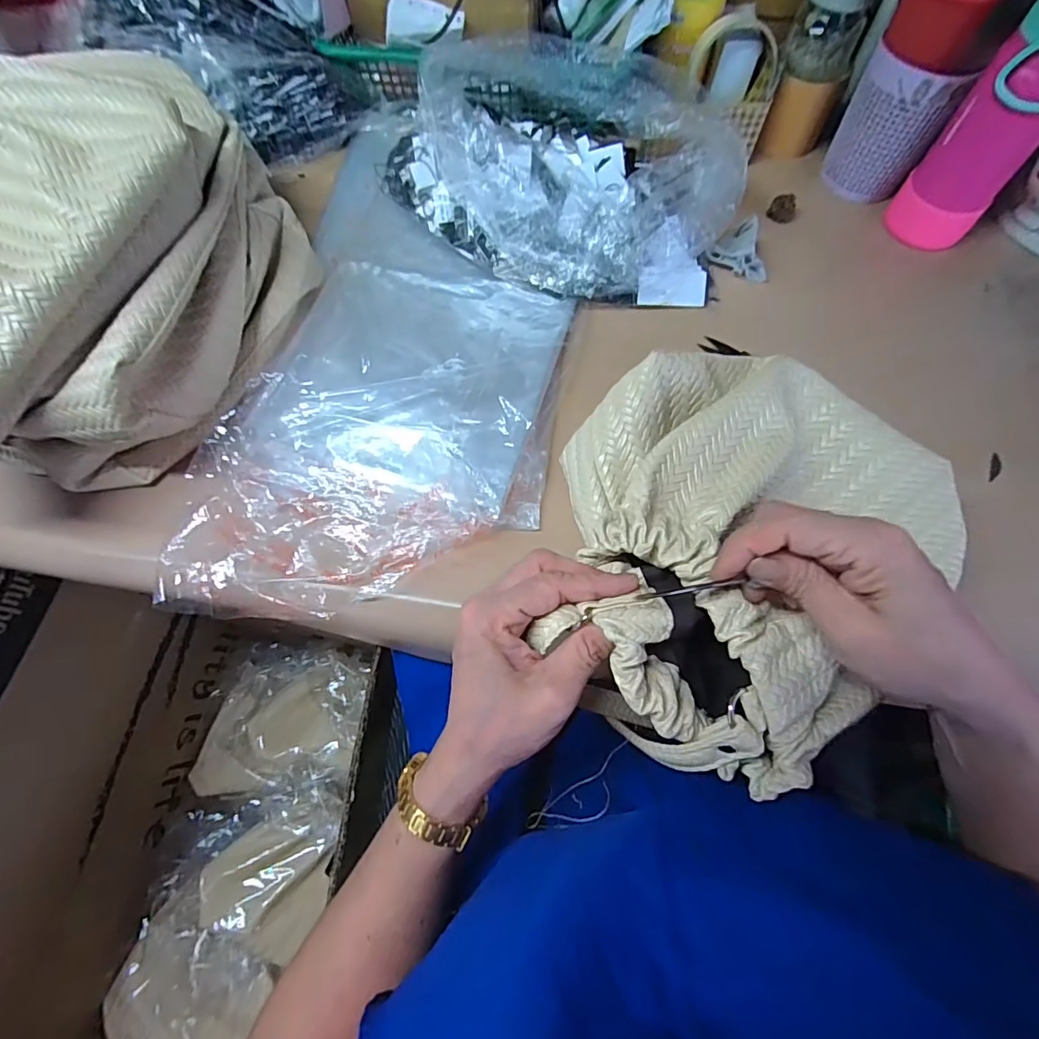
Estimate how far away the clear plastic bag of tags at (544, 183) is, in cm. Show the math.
Edges: (387, 164), (746, 164)
Real span ~ 33.5 cm
Apparent span = 746 - 387 = 359 px
Focal length ~ 520 px
Distance from the camera = focal length * real span / apparent span = 520 * 33.5 / 359 = 48.5 cm
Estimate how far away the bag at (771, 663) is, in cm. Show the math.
Edges: (766, 355), (766, 801)
Real span ~ 26.3 cm
Apparent span = 801 - 355 = 446 px
Distance from the camera = focal length * real span / apparent span = 520 * 26.3 / 446 = 30.7 cm
